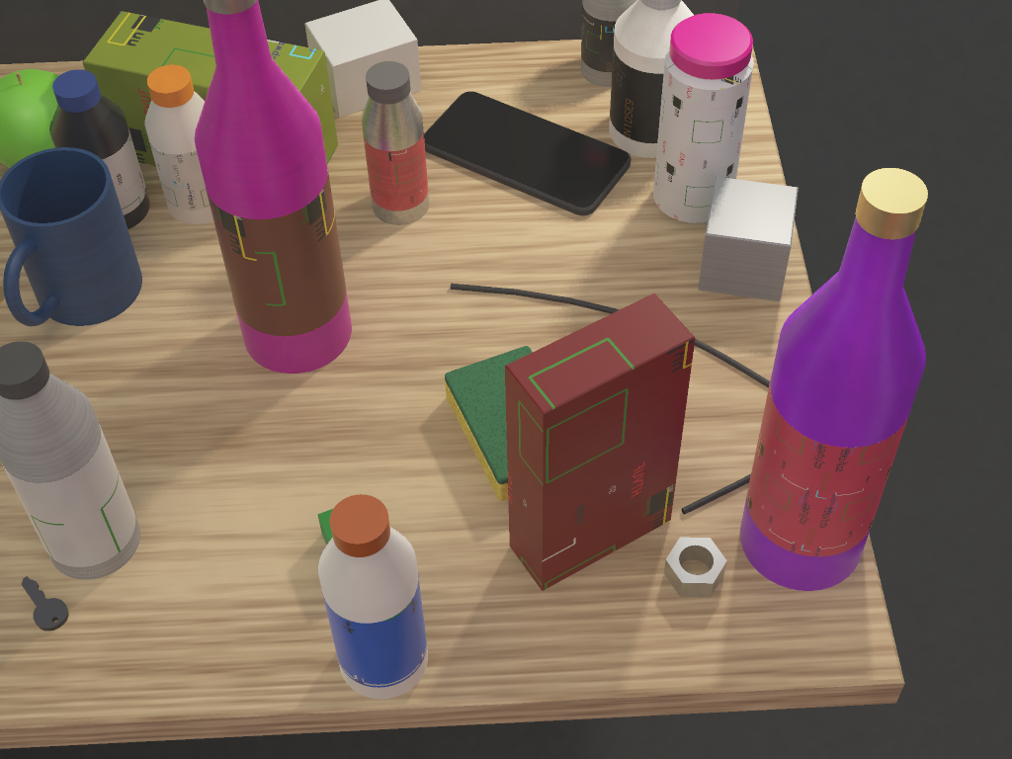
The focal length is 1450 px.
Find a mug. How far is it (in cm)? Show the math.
Pixel: (74, 251)
Opposite edges: (67, 147), (74, 326)
Apparent size = sqrt((74 - 67)**2 + (326 - 147)**2) = 179 px
Real size ~ 12.4 cm
Distance from the camera = focal length * real size / apparent size = 1450 * 12.4 / 179 = 100.4 cm
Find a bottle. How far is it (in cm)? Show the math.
Pixel: (394, 146)
Opposite edges: (365, 145), (423, 140)
Apparent size = sqrt((423 - 365)**2 + (145 - 140)**2) = 58 px
Real size ~ 4.1 cm
Distance from the camera = focal length * real size / apparent size = 1450 * 4.1 / 58 = 102.5 cm
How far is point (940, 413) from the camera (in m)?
2.068
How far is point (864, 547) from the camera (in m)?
0.880
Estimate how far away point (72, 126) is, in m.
1.007
